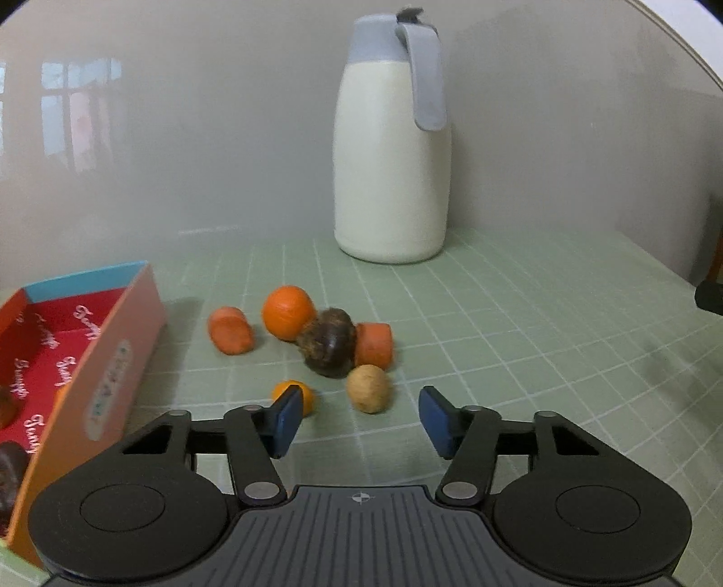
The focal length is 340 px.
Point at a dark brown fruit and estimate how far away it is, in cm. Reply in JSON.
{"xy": [328, 341], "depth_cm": 19.5}
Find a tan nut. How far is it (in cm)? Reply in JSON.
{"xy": [368, 389], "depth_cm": 17.5}
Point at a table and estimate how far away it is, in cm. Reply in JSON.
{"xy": [520, 325], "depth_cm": 25.6}
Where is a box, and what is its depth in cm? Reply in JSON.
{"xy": [97, 361], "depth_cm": 14.2}
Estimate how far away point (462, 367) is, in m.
0.22
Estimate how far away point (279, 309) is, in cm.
22.3
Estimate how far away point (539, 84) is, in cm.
37.1
